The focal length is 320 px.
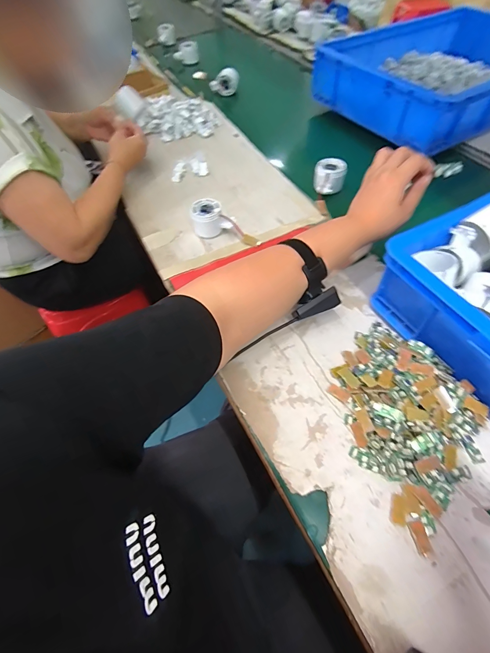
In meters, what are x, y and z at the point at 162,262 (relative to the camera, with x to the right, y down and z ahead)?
(-0.155, -0.121, 0.606)

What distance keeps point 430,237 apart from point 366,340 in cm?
16.8

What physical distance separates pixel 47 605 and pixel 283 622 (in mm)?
475

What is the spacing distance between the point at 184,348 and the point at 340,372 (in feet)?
0.714

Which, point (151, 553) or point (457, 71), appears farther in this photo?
point (457, 71)

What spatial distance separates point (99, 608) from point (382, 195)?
0.531 metres

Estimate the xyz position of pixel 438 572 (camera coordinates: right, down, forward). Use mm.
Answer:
(198, 251, 329)

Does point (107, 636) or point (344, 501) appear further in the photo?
point (344, 501)

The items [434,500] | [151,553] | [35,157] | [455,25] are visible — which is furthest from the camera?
[455,25]

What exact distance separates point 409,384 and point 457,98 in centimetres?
59.3

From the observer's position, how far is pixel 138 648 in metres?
0.214

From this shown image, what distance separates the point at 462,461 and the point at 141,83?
112.8 centimetres

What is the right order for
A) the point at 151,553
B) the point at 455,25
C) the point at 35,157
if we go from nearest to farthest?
the point at 151,553 < the point at 35,157 < the point at 455,25

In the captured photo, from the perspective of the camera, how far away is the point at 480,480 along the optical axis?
0.372 metres

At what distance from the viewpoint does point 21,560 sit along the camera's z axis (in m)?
0.173

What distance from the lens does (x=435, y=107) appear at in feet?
2.098

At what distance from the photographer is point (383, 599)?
1.049ft

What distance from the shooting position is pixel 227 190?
0.711 meters

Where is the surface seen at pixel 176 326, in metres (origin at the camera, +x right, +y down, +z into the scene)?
(-0.074, 0.000, 0.349)

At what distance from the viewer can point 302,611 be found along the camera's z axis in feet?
1.774

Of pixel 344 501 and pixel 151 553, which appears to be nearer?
pixel 151 553

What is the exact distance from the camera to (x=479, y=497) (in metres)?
0.365

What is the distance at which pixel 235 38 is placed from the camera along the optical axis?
1265mm
